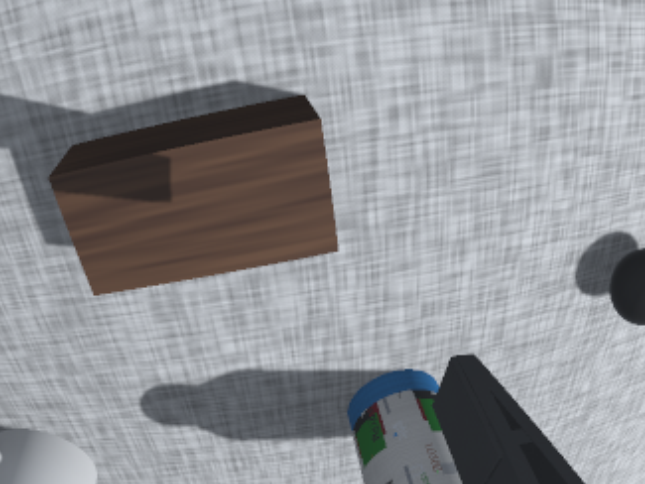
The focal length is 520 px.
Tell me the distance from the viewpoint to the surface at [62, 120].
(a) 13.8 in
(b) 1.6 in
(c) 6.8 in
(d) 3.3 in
(c) 6.8 in
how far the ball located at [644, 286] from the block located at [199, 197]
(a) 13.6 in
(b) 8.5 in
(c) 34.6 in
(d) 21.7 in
(b) 8.5 in
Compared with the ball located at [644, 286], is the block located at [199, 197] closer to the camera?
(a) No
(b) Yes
(b) Yes
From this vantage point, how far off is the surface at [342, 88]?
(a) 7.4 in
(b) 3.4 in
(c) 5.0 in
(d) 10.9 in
(a) 7.4 in
